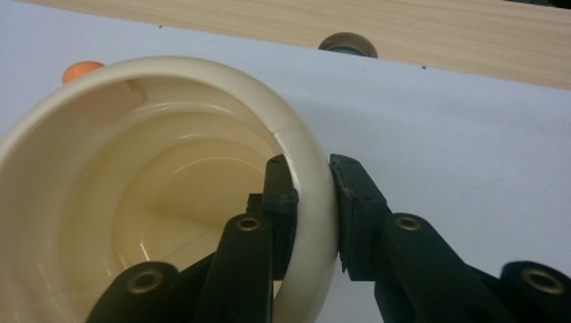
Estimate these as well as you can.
Q: The cream ribbed cup @ (169,182) is how far from the camera?
A: Roughly 152 millimeters.
Q: The spot at pixel (366,236) closer than the spot at pixel (210,70)? (Y/N)
A: Y.
Q: ok so the spot at pixel (268,248) and the spot at pixel (502,108), which one is further away from the camera in this shot
A: The spot at pixel (502,108).
Q: I'd like to know which is nearer the camera: the spot at pixel (117,19) or the spot at pixel (357,193).
A: The spot at pixel (357,193).
Q: Estimate how far from the lens the spot at pixel (23,296) is.
A: Roughly 109 millimeters.
Q: what is distance between the spot at pixel (366,236) and the cream ribbed cup @ (169,182)
A: Roughly 113 millimeters.
